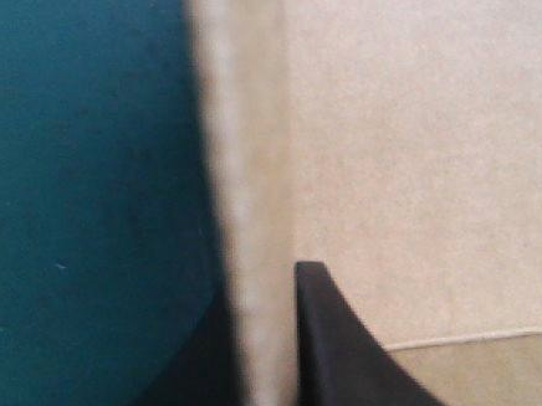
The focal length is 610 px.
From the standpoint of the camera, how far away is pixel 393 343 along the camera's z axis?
201 millimetres

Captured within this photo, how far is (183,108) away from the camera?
18.0 cm

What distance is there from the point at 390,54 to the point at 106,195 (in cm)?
9.4

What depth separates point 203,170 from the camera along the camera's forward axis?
0.610 ft

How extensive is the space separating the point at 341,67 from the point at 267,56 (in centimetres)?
2.2

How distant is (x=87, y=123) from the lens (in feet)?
0.587

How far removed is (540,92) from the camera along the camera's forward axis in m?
0.180

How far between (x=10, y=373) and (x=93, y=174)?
71 millimetres

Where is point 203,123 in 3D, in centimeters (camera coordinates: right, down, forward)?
(-2.0, -2.4, 18.2)

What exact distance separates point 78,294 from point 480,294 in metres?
0.126

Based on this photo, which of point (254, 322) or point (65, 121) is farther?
point (65, 121)

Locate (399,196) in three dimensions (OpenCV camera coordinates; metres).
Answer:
(0.039, -0.002, 0.186)

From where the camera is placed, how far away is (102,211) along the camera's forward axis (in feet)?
0.616

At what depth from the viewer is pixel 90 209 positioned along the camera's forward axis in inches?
7.37

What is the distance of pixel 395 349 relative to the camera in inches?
7.92

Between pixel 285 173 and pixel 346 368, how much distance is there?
0.103 metres

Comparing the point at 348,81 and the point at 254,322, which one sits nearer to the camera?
the point at 254,322

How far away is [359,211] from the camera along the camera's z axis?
0.612 feet

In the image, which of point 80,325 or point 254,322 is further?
point 80,325

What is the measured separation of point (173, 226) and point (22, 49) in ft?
0.221

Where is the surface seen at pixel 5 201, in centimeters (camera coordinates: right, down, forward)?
(-7.9, -0.1, 18.4)
